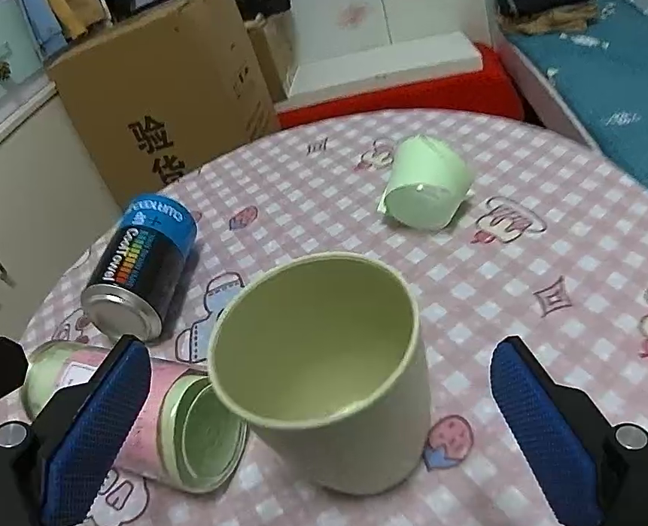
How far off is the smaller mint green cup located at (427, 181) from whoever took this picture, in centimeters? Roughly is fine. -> Looks like 31 centimeters.
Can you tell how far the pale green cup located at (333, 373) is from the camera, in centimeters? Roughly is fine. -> Roughly 22 centimeters from the viewpoint.
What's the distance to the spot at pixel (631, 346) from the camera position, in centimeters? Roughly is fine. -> Depth: 22 centimeters.
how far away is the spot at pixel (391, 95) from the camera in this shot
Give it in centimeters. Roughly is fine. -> The spot at pixel (391, 95) sits about 135 centimeters away.
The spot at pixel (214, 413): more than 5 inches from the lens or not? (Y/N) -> Y
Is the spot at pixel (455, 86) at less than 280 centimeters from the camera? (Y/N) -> Y
